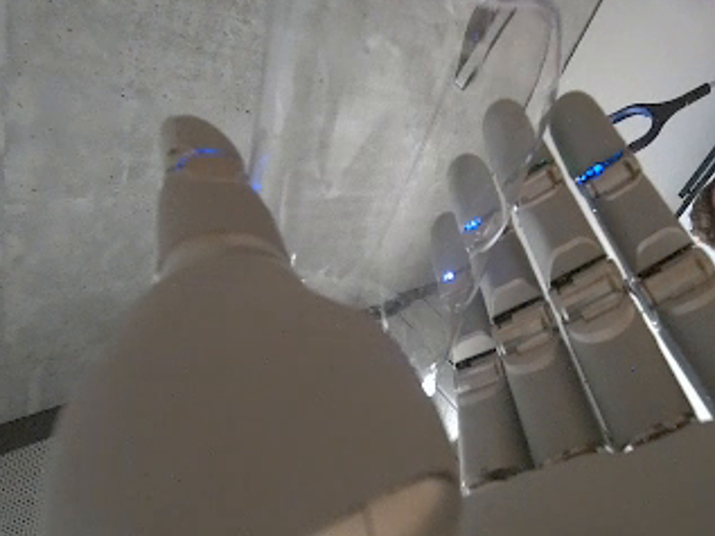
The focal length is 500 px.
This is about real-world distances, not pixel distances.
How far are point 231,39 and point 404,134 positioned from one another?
3.743 ft

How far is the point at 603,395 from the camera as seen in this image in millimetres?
92

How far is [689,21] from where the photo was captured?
70.63 inches

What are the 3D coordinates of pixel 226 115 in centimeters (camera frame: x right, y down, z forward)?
(-27.7, -30.6, 123.4)

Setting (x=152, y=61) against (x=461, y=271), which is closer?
(x=461, y=271)

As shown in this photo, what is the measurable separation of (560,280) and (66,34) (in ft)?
3.494

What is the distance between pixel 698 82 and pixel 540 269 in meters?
2.186

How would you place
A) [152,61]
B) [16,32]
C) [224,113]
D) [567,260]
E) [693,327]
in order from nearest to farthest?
1. [693,327]
2. [567,260]
3. [16,32]
4. [152,61]
5. [224,113]

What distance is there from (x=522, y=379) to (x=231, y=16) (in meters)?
1.144

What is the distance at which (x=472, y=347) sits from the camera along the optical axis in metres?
0.122

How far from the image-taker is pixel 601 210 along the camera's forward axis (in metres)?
0.110

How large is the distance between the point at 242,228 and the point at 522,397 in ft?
0.223

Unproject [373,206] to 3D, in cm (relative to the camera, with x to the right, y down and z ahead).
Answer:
(0.4, -1.1, 10.7)

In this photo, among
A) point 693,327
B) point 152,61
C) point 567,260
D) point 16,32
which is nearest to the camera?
point 693,327

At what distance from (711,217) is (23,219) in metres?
1.530

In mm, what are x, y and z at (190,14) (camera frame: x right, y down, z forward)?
(-297, -431, 1066)

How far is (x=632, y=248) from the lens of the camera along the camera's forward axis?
101 mm

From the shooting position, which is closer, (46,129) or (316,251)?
(316,251)

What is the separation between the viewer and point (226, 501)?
0.046 m

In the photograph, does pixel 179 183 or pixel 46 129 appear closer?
pixel 179 183

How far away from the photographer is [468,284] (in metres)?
0.114

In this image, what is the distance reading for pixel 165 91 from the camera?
1126 mm

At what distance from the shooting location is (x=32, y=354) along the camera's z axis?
1.309m
